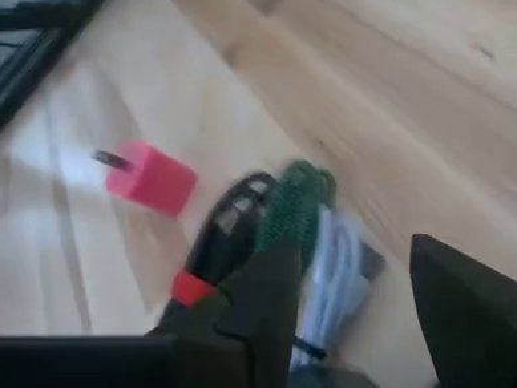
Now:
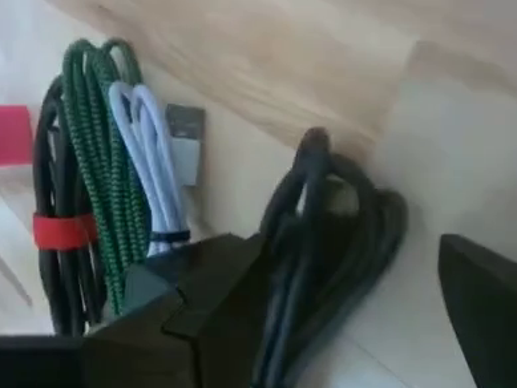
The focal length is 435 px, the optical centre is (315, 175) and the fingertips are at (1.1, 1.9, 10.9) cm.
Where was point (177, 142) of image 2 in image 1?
[359, 279]
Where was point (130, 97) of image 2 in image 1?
[332, 223]
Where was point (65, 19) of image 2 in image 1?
[282, 135]
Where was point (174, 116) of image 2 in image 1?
[362, 254]
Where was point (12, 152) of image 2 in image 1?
[168, 202]
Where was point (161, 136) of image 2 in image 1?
[353, 272]
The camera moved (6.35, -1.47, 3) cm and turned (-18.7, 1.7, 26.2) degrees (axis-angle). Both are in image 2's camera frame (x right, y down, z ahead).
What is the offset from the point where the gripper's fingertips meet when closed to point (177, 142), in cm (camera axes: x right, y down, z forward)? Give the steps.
In image 1: (359, 279)
Lens distortion: small
Without the rotation = (359, 279) rotated by (18.7, -1.7, -26.2) degrees = (355, 113)
Shift in x = 355 − 177 = 178 px
Pixels from centre = 355 − 315 = 40 px
Depth = (focal length × move right − pixels from centre × move ahead) ÷ shift = (435 × 6.35 − 40 × 3) ÷ 178 = (2762.25 − 120) ÷ 178 = 2642.25 ÷ 178 = 14.8 cm
Right of the camera = (x − centre x) × depth ÷ focal length = (177 − 315) × 14.8 ÷ 435 = -4.7 cm
Down from the camera = (y − centre y) × depth ÷ focal length = (142 − 175) × 14.8 ÷ 435 = -1.1 cm
From the fingertips = (right, down, depth) − fingertips = (-4.7, -1.1, 14.8) − (1.1, 1.9, 10.9) = (-5.8, -3.0, 3.9) cm
Between the fingers? no
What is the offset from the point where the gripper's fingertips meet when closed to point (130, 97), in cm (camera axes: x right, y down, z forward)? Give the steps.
In image 1: (332, 223)
Lens distortion: small
Without the rotation = (332, 223) rotated by (18.7, -1.7, -26.2) degrees = (307, 75)
Shift in x = 307 − 130 = 177 px
Pixels from centre = 307 − 315 = -8 px
Depth = (focal length × move right − pixels from centre × move ahead) ÷ shift = (435 × 6.35 − (-8) × 3) ÷ 177 = (2762.25 − (-24)) ÷ 177 = 2786.25 ÷ 177 = 15.7 cm
Right of the camera = (x − centre x) × depth ÷ focal length = (130 − 315) × 15.7 ÷ 435 = -6.7 cm
Down from the camera = (y − centre y) × depth ÷ focal length = (97 − 175) × 15.7 ÷ 435 = -2.8 cm
From the fingertips = (right, down, depth) − fingertips = (-6.7, -2.8, 15.7) − (1.1, 1.9, 10.9) = (-7.8, -4.7, 4.8) cm
Between the fingers? no
